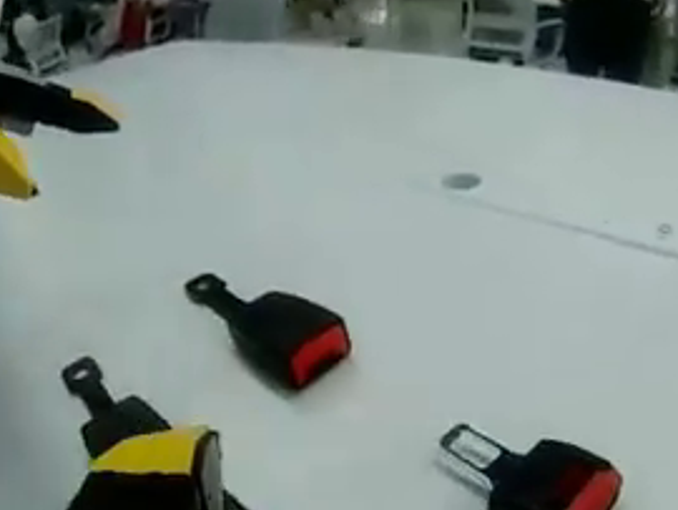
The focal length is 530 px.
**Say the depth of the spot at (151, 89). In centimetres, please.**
124.4 centimetres

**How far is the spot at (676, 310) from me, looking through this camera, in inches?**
12.7 inches

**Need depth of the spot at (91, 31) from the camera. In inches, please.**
175.2 inches

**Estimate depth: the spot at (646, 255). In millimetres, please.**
389 millimetres

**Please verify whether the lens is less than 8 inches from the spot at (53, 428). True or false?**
false

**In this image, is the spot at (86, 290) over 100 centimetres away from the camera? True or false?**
false

